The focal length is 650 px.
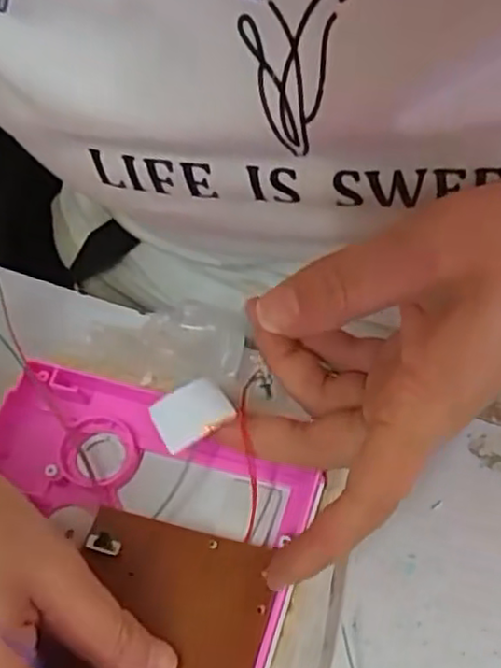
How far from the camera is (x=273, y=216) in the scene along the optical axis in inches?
10.12

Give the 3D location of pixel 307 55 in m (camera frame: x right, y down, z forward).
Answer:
(0.019, -0.077, 0.213)

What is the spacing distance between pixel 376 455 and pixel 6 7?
0.173 metres

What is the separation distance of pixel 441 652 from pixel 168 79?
232mm

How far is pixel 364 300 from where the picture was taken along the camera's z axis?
0.199 m

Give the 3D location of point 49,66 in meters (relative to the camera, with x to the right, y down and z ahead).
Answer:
(-0.059, -0.078, 0.239)

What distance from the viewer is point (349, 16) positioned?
8.10 inches

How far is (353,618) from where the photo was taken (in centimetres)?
25.9

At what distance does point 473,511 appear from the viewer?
0.276 m

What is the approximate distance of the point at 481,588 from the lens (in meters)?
0.257

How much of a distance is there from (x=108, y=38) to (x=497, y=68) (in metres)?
0.117

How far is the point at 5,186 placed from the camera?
1011mm

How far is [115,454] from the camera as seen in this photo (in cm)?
28.0

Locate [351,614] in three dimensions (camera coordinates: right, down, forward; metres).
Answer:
(0.044, 0.122, 0.260)

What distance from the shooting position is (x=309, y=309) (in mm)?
203
